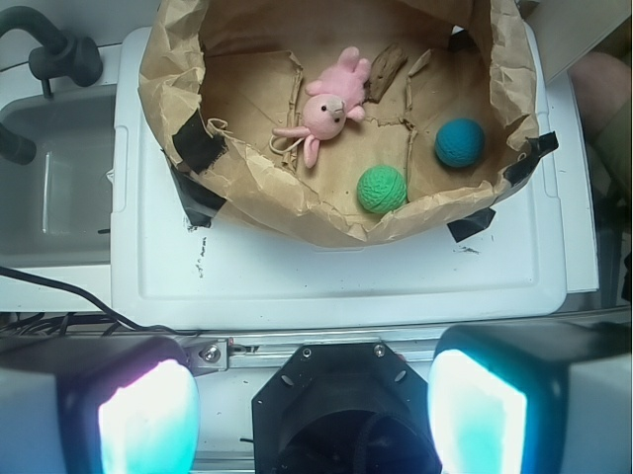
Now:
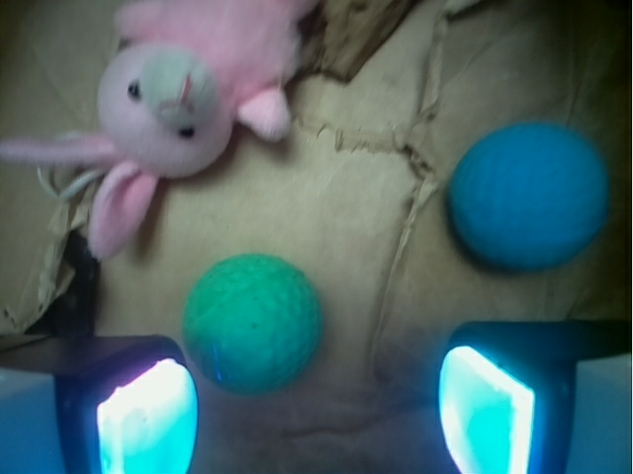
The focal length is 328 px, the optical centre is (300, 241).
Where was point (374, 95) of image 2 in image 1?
[388, 105]
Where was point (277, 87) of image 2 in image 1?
[359, 105]
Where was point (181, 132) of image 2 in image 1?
[335, 120]
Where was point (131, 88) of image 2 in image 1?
[322, 107]
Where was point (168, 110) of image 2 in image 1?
[338, 111]
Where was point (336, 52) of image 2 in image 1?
[374, 92]
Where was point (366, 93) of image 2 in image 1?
[385, 105]
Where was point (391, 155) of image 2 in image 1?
[398, 125]
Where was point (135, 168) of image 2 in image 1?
[313, 137]
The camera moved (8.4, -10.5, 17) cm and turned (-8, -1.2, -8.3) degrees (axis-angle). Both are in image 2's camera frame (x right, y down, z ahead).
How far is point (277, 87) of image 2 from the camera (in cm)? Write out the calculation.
Same point in image 1: (359, 105)
Lens distortion: small
Without the rotation = (359, 105) rotated by (8, 1.2, 8.3) degrees = (394, 59)
Shift in x = 394 - 277 = 117 px
Pixels from centre = 394 - 300 = 94 px
Depth = (focal length × move right - pixels from centre × move ahead) / shift = (328 × 8.4 - 94 × 17) / 117 = (2755.2 - 1598) / 117 = 1157.2 / 117 = 9.9 cm
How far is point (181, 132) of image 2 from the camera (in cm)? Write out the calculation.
Same point in image 1: (335, 120)
Lens distortion: small
Without the rotation = (335, 120) rotated by (8, 1.2, 8.3) degrees = (366, 72)
Shift in x = 366 - 181 = 185 px
Pixels from centre = 366 - 300 = 66 px
Depth = (focal length × move right - pixels from centre × move ahead) / shift = (328 × 8.4 - 66 × 17) / 185 = (2755.2 - 1122) / 185 = 1633.2 / 185 = 8.8 cm
